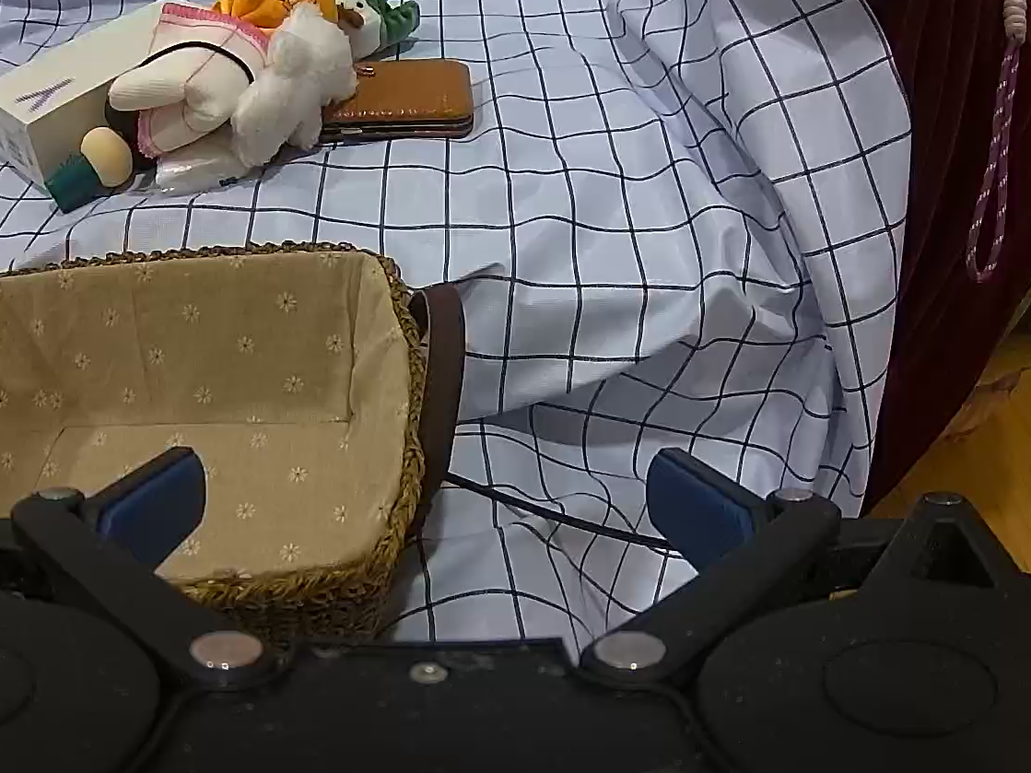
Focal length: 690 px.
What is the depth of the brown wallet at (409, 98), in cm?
43.7
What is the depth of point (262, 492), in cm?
32.0
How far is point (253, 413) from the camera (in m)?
0.356
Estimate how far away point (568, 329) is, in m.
0.345
